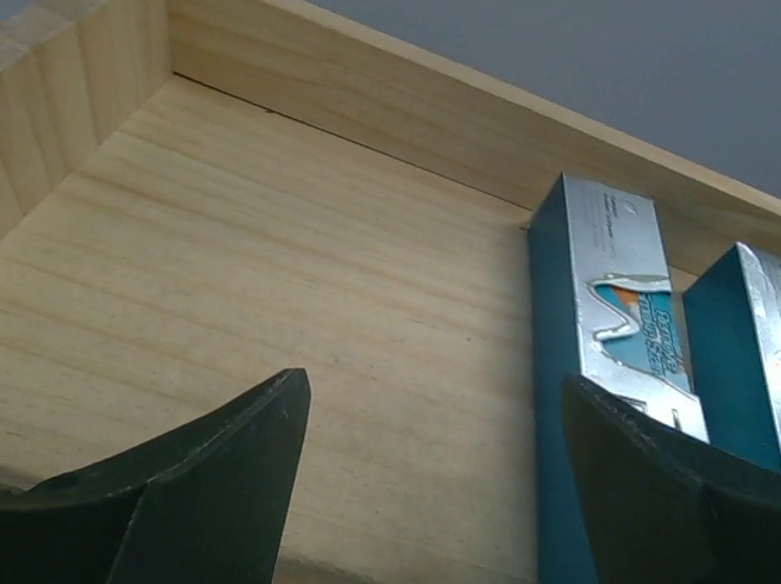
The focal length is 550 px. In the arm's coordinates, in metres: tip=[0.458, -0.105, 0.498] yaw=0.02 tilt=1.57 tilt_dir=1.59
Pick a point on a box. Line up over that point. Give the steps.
Box: at (771, 367)
Where the gripper would land: (391, 455)
Gap right in the image ≈ 0.136 m
Gap up in the image ≈ 0.036 m
Image right, in the arm's axes = (cos(yaw), sin(yaw)) = (cos(0.02), sin(0.02)) = (1.000, 0.020)
Image up, in the arm's axes = (-sin(yaw), cos(yaw)) = (-0.020, 1.000)
Move = gap right × image right + gap up × image up = 0.136 × (1.000, 0.020) + 0.036 × (-0.020, 1.000) = (0.135, 0.039) m
Goal = tip + move = (0.458, -0.105) + (0.135, 0.039) = (0.593, -0.066) m
Length of the move = √(0.135² + 0.039²) = 0.141 m
Lined up already (within 0.02 m)? 0.141 ≥ 0.02, so no
